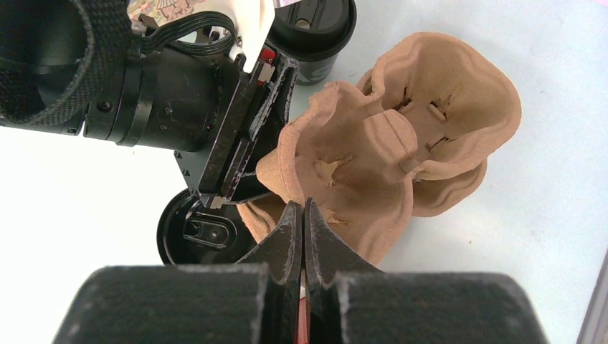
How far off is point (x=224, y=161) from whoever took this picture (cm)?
It's roughly 17.8 centimetres from the lens.
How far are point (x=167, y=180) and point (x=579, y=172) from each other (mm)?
Close to 479 millimetres.
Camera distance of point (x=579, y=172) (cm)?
36.3 centimetres or so.
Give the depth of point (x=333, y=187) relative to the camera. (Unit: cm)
21.1 centimetres or so.
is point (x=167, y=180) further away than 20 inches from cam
nope
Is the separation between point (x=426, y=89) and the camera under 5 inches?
nope
